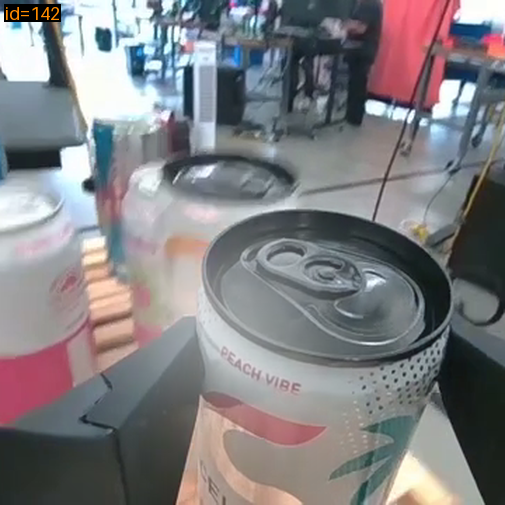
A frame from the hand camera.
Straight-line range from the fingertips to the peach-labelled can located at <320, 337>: 2 centimeters.
